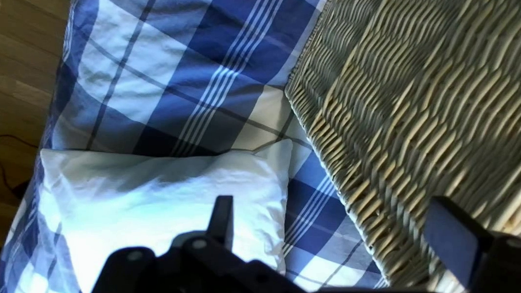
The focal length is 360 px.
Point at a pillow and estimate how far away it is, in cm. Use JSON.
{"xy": [122, 201], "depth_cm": 61.3}
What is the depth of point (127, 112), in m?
0.616
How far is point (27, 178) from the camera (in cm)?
136.3
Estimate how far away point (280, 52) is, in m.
0.619
